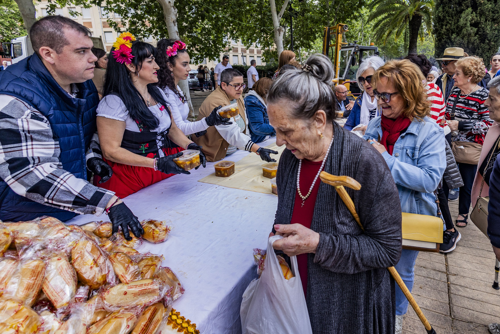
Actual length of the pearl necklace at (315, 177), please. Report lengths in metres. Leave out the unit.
0.29

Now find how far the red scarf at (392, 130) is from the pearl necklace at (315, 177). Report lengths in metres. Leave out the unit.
0.71

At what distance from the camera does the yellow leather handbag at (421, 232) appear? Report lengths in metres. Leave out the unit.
1.51

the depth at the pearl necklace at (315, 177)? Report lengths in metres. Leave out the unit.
1.25

